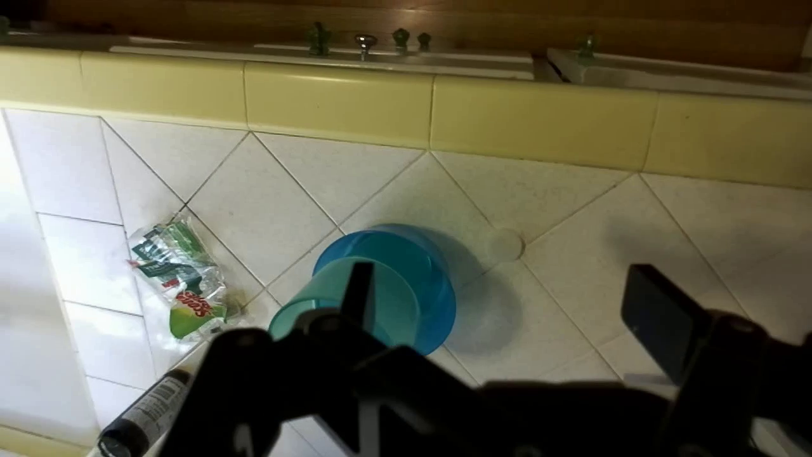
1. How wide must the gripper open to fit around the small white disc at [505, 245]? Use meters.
about 0.029 m
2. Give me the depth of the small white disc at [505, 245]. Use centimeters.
about 37.7 cm
